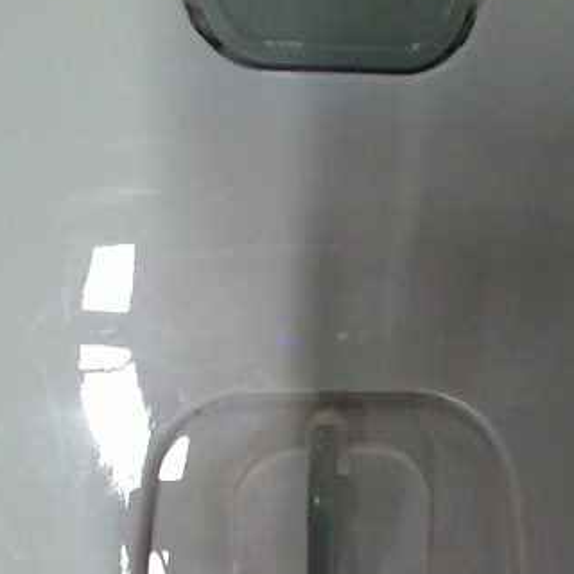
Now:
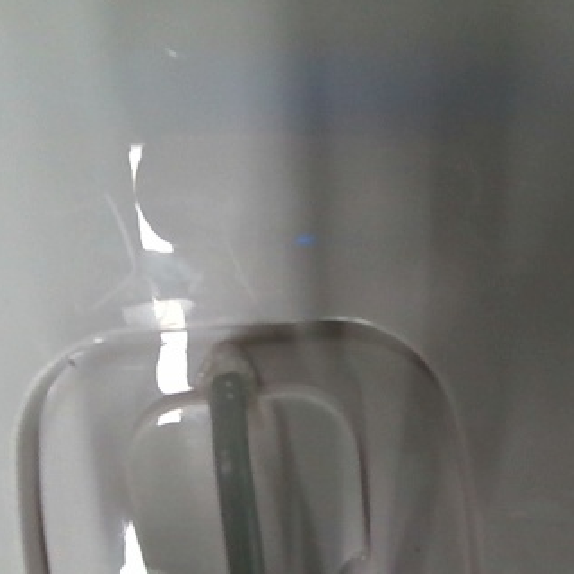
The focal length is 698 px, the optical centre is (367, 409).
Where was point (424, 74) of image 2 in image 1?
[507, 214]
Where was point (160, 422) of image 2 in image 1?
[267, 465]
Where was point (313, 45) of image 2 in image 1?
[425, 185]
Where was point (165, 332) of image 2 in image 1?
[282, 394]
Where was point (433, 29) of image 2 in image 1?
[516, 182]
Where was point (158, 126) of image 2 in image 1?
[299, 232]
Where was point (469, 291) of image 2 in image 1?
[527, 384]
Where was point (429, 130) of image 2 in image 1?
[507, 256]
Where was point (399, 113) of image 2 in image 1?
[485, 241]
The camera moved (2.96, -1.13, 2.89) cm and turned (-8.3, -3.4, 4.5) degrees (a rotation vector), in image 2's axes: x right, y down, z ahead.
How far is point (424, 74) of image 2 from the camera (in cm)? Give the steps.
In image 1: (507, 214)
Lens distortion: small
Without the rotation = (507, 214) rotated by (8.3, 3.4, -4.5) degrees = (539, 83)
Shift in x = 539 - 424 = 115 px
Pixels from centre = 539 - 367 = 172 px
Depth = (focal length * move right - pixels from centre * move ahead) / shift = (698 * 2.96 - 172 * 2.89) / 115 = (2066.08 - 497.08) / 115 = 1569 / 115 = 13.6 cm
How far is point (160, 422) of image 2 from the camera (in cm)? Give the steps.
In image 1: (267, 465)
Lens distortion: small
Without the rotation = (267, 465) rotated by (8.3, 3.4, -4.5) degrees = (310, 370)
Shift in x = 310 - 160 = 150 px
Pixels from centre = 310 - 367 = -57 px
Depth = (focal length * move right - pixels from centre * move ahead) / shift = (698 * 2.96 - (-57) * 2.89) / 150 = (2066.08 - (-164.73)) / 150 = 2230.81 / 150 = 14.9 cm
